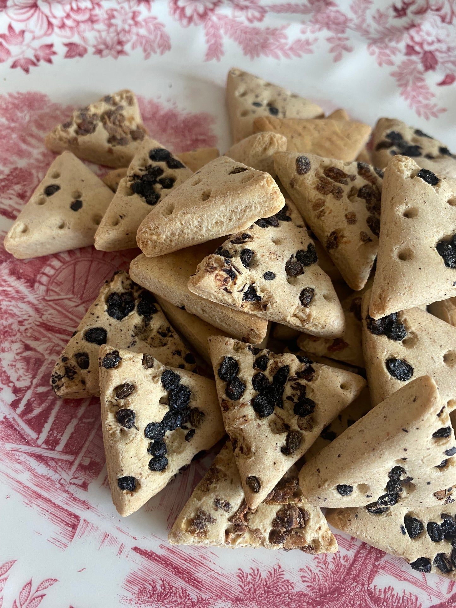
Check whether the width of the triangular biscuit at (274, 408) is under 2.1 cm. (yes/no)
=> No.
